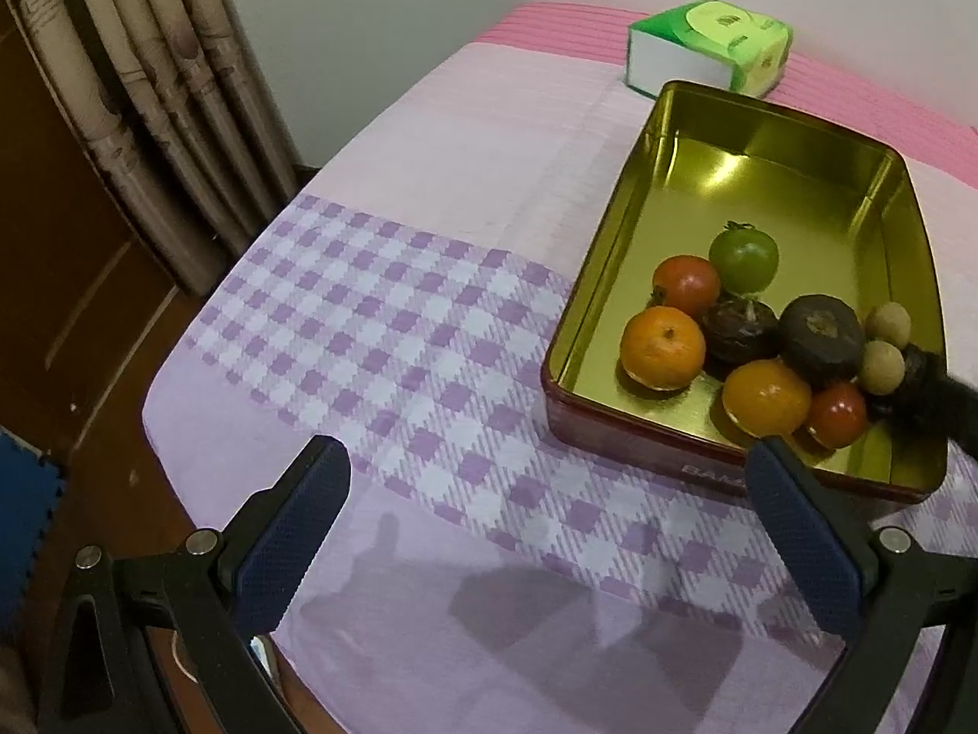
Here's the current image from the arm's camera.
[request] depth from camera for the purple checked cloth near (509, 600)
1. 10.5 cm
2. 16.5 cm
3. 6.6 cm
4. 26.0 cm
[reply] 2.
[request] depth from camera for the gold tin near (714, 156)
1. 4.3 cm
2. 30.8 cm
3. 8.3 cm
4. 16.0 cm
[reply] 2.
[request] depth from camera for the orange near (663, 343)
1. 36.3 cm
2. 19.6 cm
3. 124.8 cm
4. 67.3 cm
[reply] 2.
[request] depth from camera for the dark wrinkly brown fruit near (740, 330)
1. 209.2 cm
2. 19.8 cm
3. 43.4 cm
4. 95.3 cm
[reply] 2.
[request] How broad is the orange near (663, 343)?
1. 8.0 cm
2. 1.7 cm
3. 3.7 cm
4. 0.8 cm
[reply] 3.
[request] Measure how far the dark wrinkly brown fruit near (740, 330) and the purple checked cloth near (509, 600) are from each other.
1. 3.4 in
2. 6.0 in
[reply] 2.
